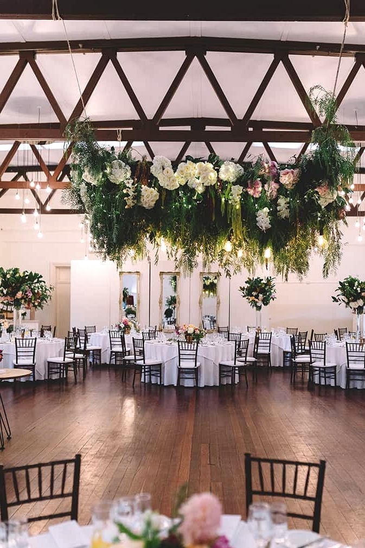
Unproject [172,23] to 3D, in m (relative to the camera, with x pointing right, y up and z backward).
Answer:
(-0.15, 3.74, -8.01)

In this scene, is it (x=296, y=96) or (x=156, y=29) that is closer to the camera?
(x=156, y=29)

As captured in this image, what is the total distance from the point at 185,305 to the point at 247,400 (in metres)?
6.62

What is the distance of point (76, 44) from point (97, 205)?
6498 millimetres

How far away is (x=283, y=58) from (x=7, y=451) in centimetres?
678

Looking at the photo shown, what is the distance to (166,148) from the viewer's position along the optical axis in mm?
14102

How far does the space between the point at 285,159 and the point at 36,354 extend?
27.0 ft

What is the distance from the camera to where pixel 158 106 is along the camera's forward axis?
10.7 meters

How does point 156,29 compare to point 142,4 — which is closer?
point 142,4

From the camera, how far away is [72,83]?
9500 millimetres

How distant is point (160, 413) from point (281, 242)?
5948 millimetres

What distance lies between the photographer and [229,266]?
3164 mm

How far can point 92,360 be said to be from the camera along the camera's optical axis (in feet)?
45.6

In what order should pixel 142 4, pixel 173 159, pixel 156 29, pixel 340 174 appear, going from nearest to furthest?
1. pixel 340 174
2. pixel 142 4
3. pixel 156 29
4. pixel 173 159

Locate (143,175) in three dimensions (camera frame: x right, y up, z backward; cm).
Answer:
(-20, 51, -280)

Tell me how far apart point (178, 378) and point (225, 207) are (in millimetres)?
8078

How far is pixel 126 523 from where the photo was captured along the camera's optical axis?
1.83 meters

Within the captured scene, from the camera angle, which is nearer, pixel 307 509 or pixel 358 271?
pixel 307 509

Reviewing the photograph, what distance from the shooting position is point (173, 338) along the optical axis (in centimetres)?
1140

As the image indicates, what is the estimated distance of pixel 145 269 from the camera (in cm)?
1580

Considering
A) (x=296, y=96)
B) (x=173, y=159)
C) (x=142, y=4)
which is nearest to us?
(x=142, y=4)

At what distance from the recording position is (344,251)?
683 inches

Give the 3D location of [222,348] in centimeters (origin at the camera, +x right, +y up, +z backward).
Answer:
(81, -151, -1086)
